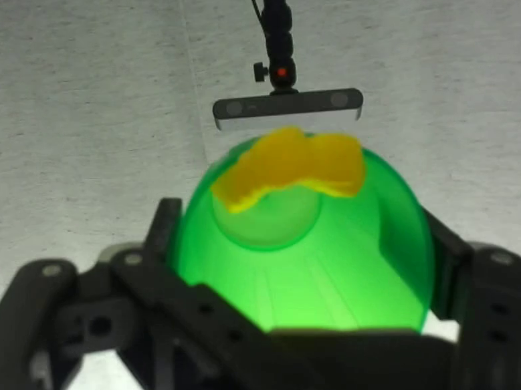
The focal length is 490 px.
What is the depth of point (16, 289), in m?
0.106
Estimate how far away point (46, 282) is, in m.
0.108
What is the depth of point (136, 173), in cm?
111.0
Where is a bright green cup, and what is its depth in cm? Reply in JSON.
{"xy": [318, 262], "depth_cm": 15.9}
